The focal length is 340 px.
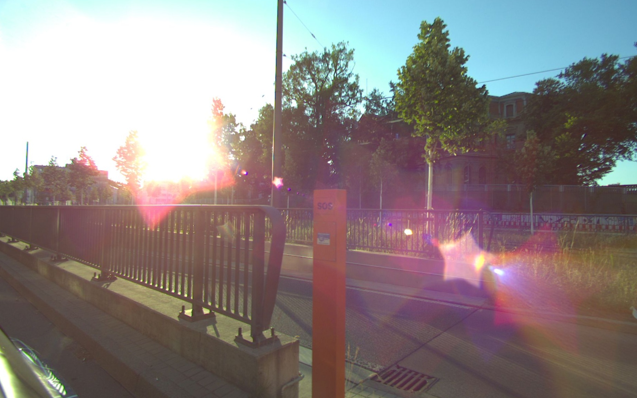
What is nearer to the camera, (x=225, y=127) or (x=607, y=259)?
(x=607, y=259)

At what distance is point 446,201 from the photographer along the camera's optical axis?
125 ft

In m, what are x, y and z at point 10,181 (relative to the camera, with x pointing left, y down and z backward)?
(42.87, -2.41, -47.62)

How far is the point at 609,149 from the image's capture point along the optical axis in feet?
120

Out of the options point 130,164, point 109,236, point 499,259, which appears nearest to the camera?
point 109,236

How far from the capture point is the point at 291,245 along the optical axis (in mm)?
9618

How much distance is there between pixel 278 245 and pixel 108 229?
18.4ft

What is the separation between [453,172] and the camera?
5527 centimetres

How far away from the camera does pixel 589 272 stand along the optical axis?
7275 millimetres

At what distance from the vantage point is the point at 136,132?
22.1 m

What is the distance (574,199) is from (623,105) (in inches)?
838

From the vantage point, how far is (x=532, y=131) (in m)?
19.6

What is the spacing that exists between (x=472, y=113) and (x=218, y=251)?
8895 mm

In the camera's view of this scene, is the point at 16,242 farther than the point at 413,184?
No

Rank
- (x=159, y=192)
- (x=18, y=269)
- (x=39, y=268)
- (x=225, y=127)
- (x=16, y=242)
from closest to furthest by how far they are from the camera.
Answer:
(x=39, y=268) → (x=18, y=269) → (x=16, y=242) → (x=225, y=127) → (x=159, y=192)

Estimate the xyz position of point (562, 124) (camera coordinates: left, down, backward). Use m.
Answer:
(-27.46, -8.14, -39.07)

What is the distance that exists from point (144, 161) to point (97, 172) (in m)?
10.6

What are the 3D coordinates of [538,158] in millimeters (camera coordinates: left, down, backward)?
(-12227, -2212, -19250)

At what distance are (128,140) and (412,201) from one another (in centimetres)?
3029

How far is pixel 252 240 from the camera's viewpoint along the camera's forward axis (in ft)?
36.3

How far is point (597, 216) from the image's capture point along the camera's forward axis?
28.5 metres

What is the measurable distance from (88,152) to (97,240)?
30.1 m
